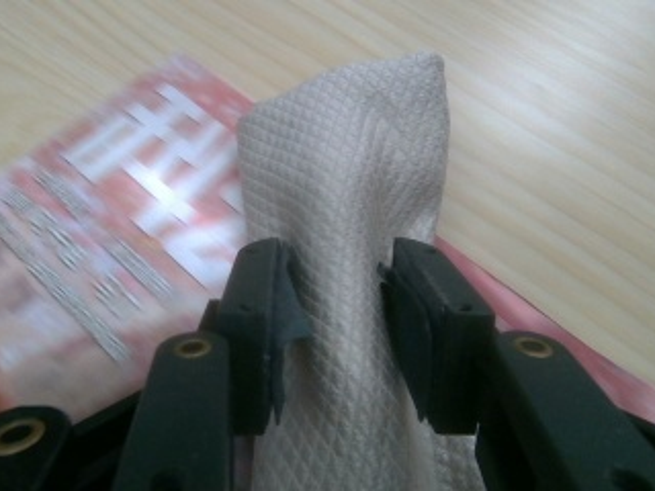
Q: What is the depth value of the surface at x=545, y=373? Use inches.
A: 2.5
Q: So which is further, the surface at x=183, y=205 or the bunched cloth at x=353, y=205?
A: surface at x=183, y=205
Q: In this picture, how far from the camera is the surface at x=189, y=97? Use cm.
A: 13.9
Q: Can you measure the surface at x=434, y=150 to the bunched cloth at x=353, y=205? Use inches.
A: 1.2
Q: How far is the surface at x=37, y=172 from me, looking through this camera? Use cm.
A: 12.2
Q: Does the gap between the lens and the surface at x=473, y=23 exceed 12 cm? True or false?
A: True.
